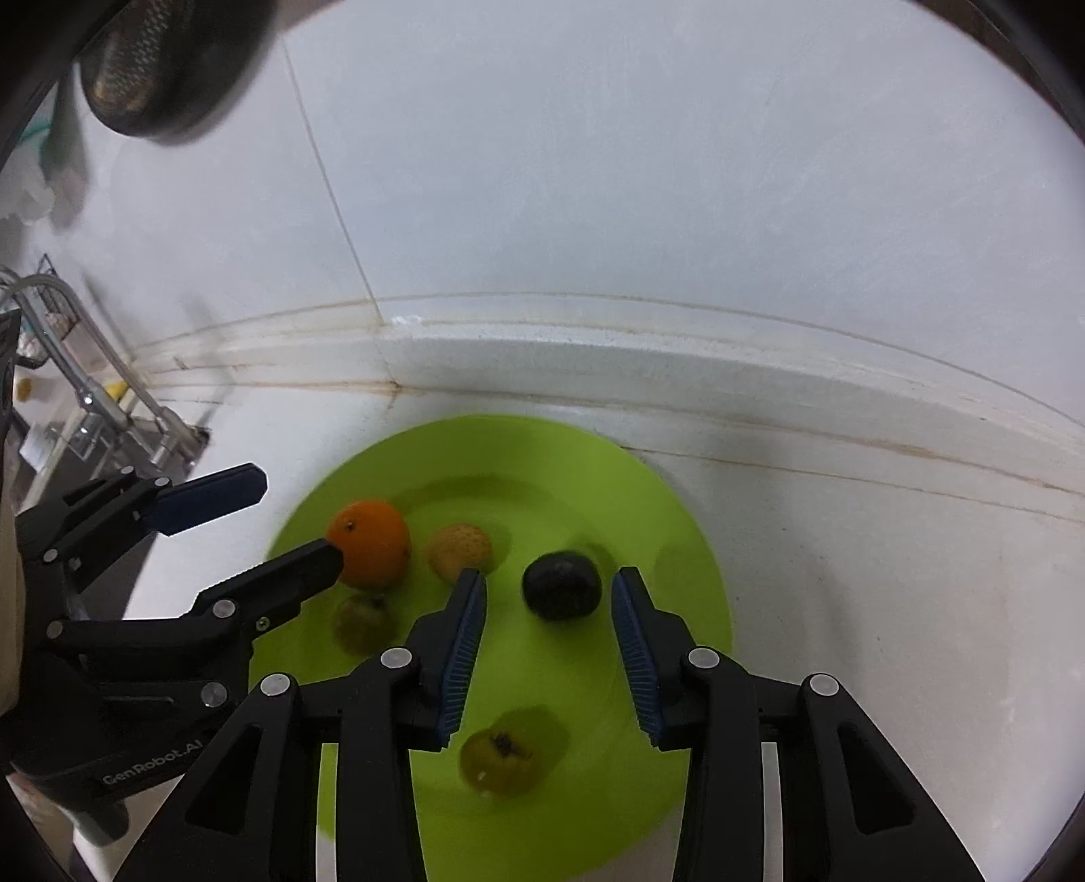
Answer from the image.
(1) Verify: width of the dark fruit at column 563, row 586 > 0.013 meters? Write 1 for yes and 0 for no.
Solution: 1
